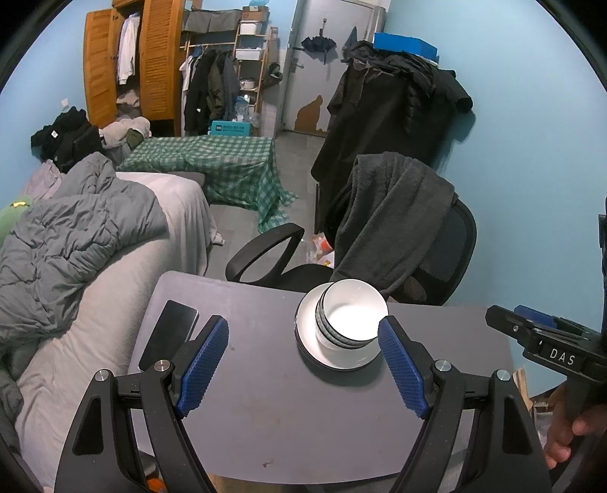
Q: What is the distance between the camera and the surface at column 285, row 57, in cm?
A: 149.3cm.
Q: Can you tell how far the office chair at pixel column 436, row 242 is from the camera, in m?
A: 0.554m.
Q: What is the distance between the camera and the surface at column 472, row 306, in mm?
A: 513mm.
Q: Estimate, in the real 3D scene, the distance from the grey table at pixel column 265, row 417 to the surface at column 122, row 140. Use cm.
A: 183.8cm.
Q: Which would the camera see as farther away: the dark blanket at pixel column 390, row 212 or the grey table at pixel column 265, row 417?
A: The dark blanket.
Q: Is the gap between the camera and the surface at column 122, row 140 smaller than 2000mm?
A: Yes.
